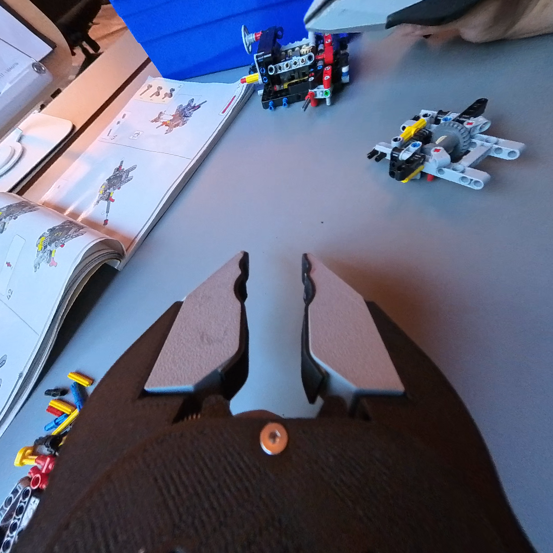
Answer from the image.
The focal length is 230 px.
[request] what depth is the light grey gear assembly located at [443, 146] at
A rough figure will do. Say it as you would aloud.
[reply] sixteen centimetres
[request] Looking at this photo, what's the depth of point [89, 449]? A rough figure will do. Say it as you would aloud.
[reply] five centimetres
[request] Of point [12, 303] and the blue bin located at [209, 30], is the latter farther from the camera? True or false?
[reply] true
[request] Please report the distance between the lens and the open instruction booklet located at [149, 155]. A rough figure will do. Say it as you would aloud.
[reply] twenty-eight centimetres
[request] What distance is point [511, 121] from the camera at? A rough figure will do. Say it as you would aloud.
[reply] nineteen centimetres
